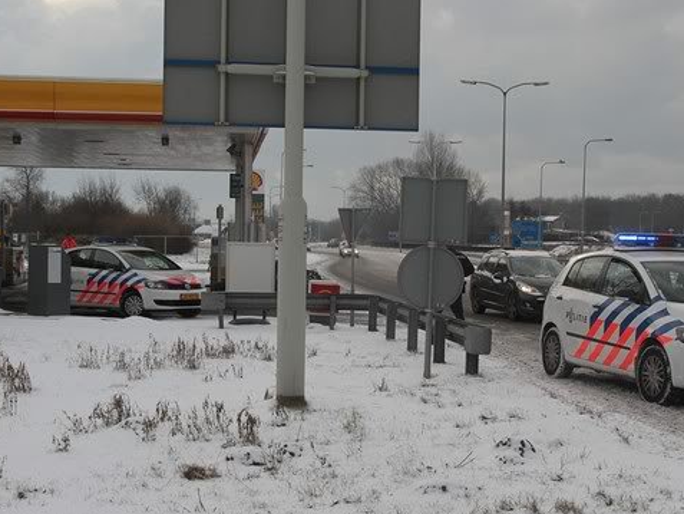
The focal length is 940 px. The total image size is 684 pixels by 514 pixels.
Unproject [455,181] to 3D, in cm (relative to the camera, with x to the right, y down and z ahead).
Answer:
(121, -80, 996)

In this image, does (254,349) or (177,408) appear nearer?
(177,408)

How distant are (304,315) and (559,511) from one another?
3507mm

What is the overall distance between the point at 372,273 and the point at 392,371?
3437 cm

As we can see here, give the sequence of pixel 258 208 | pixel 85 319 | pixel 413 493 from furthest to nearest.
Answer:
pixel 258 208, pixel 85 319, pixel 413 493

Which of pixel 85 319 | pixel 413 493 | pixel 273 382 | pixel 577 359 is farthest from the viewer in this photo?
pixel 85 319

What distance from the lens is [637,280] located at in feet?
33.7

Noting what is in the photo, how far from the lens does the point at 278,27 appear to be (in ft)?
28.3

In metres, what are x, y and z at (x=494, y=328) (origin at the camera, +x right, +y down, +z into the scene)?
(3.08, 1.44, 18.89)

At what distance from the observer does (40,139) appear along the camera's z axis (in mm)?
26309

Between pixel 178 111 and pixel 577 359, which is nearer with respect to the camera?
pixel 178 111

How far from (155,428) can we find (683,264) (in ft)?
20.6

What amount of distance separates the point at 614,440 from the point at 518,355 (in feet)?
22.8

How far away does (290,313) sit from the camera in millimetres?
8167

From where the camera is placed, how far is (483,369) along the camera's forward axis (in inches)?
461

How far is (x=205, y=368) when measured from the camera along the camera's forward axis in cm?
1068

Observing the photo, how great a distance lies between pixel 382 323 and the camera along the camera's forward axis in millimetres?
19434

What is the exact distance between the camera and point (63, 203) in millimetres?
62598

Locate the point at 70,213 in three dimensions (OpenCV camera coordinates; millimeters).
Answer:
(-16449, -2673, 58128)

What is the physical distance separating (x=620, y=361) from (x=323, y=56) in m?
4.71

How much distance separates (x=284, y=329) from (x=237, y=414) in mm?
849

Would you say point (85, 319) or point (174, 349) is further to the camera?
point (85, 319)

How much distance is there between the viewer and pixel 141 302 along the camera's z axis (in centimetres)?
2012
